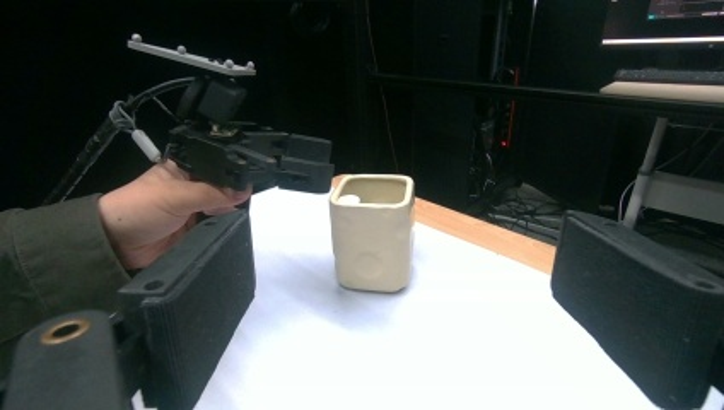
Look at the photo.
viewer distance to the surface at [511, 168]: 2.1m.
the surface at [675, 36] distance to camera: 1.2m.
estimated depth of the surface at [321, 127]: 1.5m.
deeper of the surface at [338, 31] and the surface at [485, 128]: The surface at [485, 128].
the surface at [287, 120] depth: 1.4m.
the surface at [465, 58] depth estimate: 1.5m.
